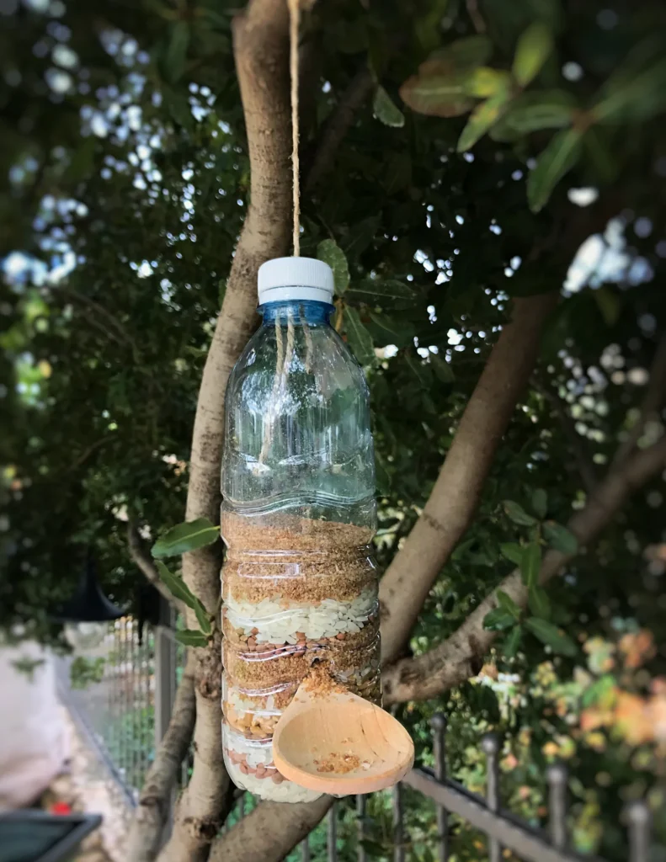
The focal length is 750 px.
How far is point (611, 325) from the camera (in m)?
0.312
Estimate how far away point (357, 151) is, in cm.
37.6
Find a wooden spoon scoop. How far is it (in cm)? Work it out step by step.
Location: (340, 743)
Edges: (276, 729), (412, 760)
Span in the image = √((412 - 276)² + (760 - 729)²) = 139 px
Actual span ≈ 5.3 cm
Depth = focal length · actual span / span in the image = 750 · 5.3 / 139 = 28.6 cm
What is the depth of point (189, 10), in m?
0.281
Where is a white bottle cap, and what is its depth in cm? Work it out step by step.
Location: (295, 280)
Edges: (258, 280), (332, 280)
Span in the image = 332 - 258 = 74 px
Actual span ≈ 2.8 cm
Depth = focal length · actual span / span in the image = 750 · 2.8 / 74 = 28.4 cm
